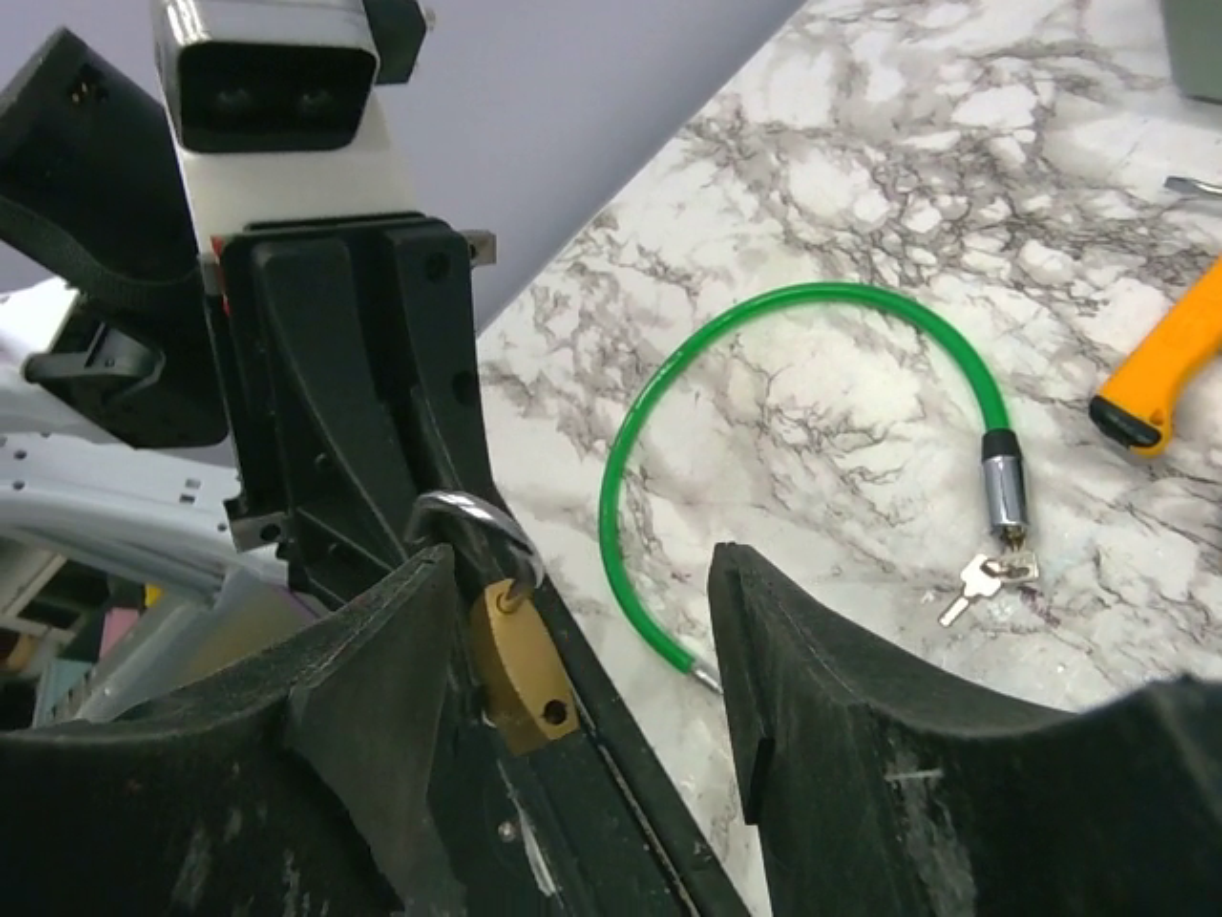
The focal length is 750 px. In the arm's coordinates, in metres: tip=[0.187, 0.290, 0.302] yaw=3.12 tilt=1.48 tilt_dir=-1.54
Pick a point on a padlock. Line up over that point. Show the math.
Padlock: at (520, 660)
Where the gripper would land: (926, 794)
Gap right in the picture: about -0.027 m
Gap up in the picture: about -0.011 m, ignoring height (the point only appears above the landing spot because of the viewpoint)
Picture right, in the arm's axes = (cos(yaw), sin(yaw)) = (cos(3.12), sin(3.12)) = (-1.000, 0.022)
Picture up, in the arm's axes = (-sin(yaw), cos(yaw)) = (-0.022, -1.000)
Move = gap right * picture right + gap up * picture up = -0.027 * (-1.000, 0.022) + (-0.011) * (-0.022, -1.000) = (0.027, 0.010) m
Target = tip + move = (0.187, 0.290) + (0.027, 0.010) = (0.214, 0.300) m
Length of the move = sqrt(0.027^2 + 0.010^2) = 0.029 m
Lined up to begin with (within 0.02 m)? 0.029 >= 0.02, so no
